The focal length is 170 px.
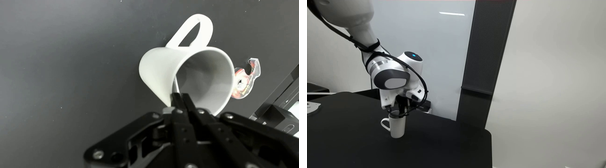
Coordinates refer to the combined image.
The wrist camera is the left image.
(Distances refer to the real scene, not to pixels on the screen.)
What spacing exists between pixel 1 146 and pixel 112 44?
0.714 feet

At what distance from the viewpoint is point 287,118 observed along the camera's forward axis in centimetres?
59.4

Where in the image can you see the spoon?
(176, 86)

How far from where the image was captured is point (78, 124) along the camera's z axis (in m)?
0.277

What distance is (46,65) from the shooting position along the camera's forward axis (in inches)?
9.42

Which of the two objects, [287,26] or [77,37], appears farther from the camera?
[287,26]

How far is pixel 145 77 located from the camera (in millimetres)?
257

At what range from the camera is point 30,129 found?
0.254 m

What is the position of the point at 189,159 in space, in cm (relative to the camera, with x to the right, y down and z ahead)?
(1.7, 3.2, 7.4)

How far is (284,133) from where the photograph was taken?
0.103 m

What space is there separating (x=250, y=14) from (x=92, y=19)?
0.300 meters

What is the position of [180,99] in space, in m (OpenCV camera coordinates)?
(0.027, 0.013, 0.153)

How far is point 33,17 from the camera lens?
0.220 meters

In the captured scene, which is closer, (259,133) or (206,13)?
(259,133)

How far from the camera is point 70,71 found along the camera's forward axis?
0.252 meters

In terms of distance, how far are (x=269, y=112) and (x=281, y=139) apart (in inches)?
26.30

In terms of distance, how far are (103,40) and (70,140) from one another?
0.560ft

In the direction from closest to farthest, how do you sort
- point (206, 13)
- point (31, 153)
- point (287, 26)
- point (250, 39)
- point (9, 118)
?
point (9, 118) < point (31, 153) < point (206, 13) < point (250, 39) < point (287, 26)
